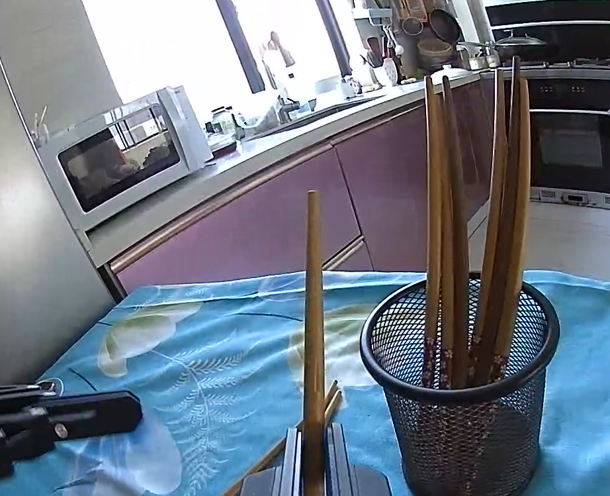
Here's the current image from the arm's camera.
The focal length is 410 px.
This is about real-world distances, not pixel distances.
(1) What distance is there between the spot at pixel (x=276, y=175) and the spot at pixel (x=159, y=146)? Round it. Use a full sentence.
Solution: Between the spot at pixel (x=276, y=175) and the spot at pixel (x=159, y=146), the distance is 31 cm.
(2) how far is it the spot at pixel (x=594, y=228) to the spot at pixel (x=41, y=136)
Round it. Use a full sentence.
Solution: The distance separating the spot at pixel (x=594, y=228) and the spot at pixel (x=41, y=136) is roughly 232 cm.
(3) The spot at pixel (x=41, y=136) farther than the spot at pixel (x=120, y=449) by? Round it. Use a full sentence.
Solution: How much farther the spot at pixel (x=41, y=136) is than the spot at pixel (x=120, y=449) from the camera: 66 cm.
